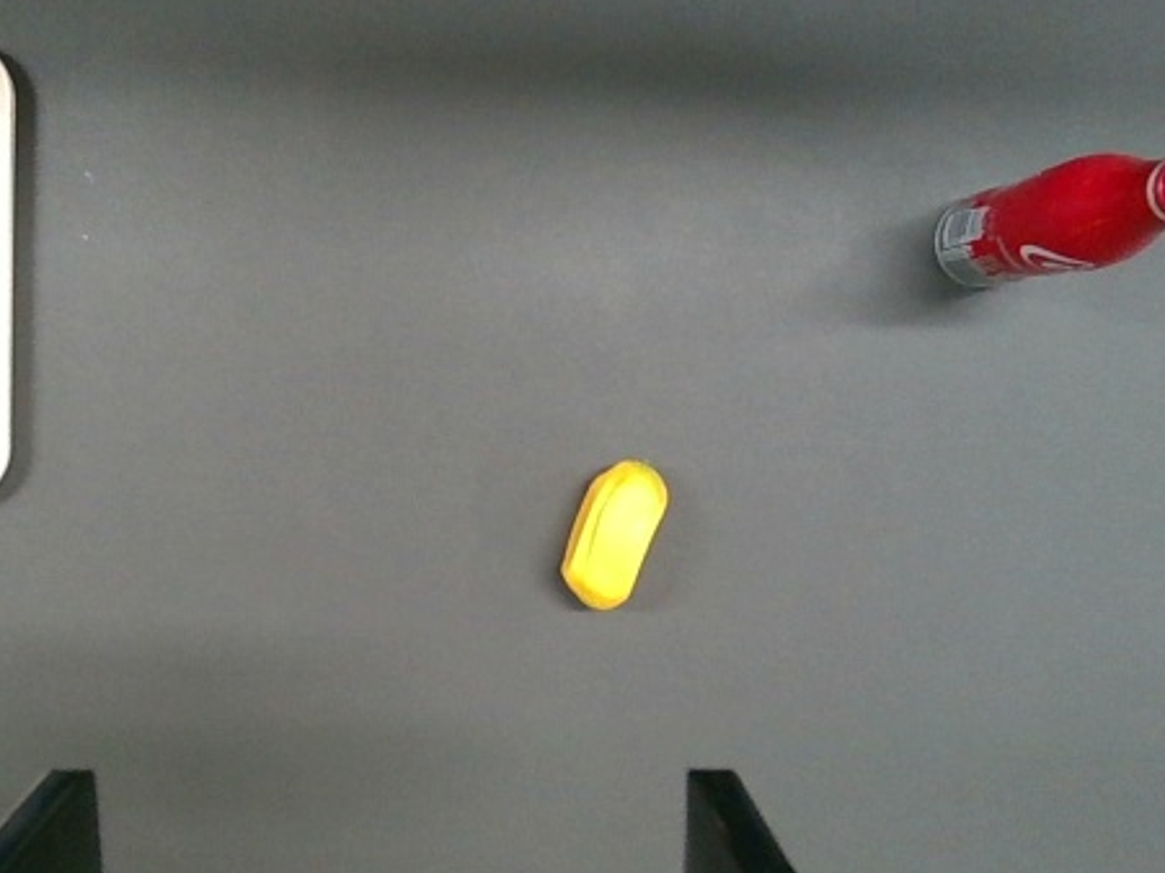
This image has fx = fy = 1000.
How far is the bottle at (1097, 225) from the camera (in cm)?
45.0
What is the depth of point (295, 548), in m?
0.573
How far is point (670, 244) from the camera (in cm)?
56.0
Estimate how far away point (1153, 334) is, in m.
0.558
